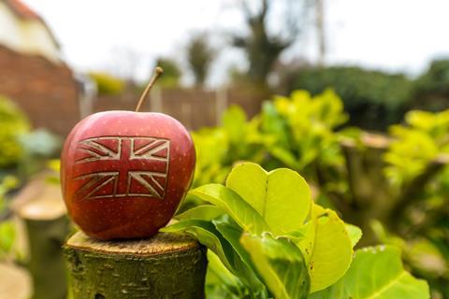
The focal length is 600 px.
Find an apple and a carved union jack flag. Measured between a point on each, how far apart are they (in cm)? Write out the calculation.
Apple: at (126, 172), depth ≈ 32.5 cm
Carved union jack flag: at (122, 167), depth ≈ 32.5 cm
Gap in the image plane ≈ 0.4 cm
Depth gap = 32.5 - 32.5 = 0.0 cm
Distance = sqrt(gap in the image plane^2 + depth gap^2) = sqrt(0.4^2 + 0.0^2) = 0.4 cm
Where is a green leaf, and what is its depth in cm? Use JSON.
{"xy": [326, 249], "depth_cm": 30.1}
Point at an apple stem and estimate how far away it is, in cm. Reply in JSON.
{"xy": [149, 87], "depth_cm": 36.1}
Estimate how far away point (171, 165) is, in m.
0.332
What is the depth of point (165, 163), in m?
0.330
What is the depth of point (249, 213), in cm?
30.6
